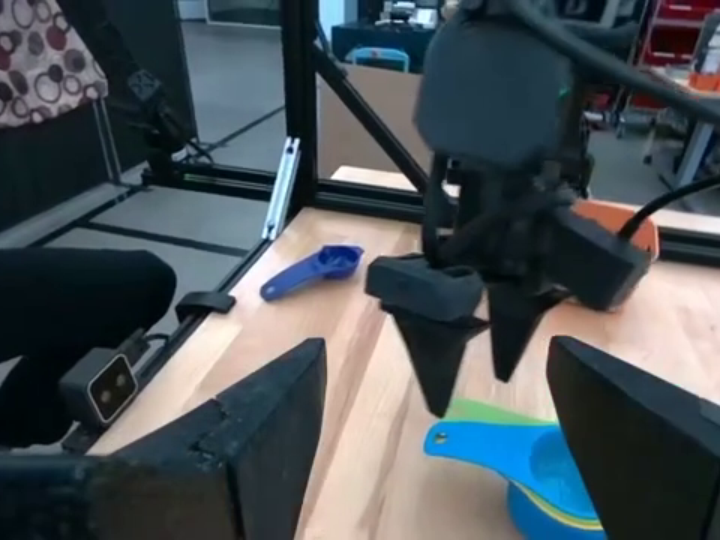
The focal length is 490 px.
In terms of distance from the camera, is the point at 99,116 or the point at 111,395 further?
the point at 99,116

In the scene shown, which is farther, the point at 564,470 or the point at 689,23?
the point at 689,23

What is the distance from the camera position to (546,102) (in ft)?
0.614

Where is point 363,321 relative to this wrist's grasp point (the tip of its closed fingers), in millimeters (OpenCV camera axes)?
(-13, 36, 410)

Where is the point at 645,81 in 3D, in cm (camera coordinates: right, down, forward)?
(11.6, -7.6, 18.8)

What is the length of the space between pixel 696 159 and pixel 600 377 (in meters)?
3.033

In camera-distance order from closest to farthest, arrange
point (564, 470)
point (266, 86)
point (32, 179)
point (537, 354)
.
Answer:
point (564, 470)
point (537, 354)
point (32, 179)
point (266, 86)

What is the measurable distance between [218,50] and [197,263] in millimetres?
3845

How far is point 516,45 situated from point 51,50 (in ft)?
9.267

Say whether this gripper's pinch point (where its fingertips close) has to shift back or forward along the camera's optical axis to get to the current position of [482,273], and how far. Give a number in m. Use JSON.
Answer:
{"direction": "forward", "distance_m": 0.169}

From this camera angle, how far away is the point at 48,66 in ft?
7.813

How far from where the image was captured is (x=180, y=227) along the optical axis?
2.504 m

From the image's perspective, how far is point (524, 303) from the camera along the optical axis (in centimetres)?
33.2

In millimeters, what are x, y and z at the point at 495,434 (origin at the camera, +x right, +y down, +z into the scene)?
(94, 114, 331)

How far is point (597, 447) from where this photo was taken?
3.24 inches

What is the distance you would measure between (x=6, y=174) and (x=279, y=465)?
9.356 ft

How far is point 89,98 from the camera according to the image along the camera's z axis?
8.610ft

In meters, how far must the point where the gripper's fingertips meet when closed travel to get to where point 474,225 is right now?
0.177

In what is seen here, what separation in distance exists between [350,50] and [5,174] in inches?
68.68

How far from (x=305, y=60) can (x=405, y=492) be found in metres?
0.514

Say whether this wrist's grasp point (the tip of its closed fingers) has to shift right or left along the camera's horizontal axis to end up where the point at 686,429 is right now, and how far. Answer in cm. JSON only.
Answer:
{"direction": "right", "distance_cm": 2.5}

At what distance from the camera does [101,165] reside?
9.474 feet

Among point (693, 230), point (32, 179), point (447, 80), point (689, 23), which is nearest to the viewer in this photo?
point (447, 80)

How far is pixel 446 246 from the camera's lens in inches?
11.32

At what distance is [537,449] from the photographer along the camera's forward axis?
12.71 inches

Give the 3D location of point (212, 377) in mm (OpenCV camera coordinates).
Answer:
(-133, 97, 449)
